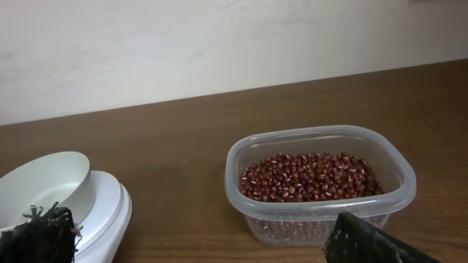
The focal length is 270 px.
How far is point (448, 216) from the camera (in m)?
0.260
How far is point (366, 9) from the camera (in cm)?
51.4
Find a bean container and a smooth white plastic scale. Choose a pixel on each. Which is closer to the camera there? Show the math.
Bean container: pixel (286, 223), depth ≈ 22.9 cm
Smooth white plastic scale: pixel (105, 223), depth ≈ 28.5 cm
Depths: 22.9 < 28.5
Closer: bean container
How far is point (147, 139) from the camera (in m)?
0.501
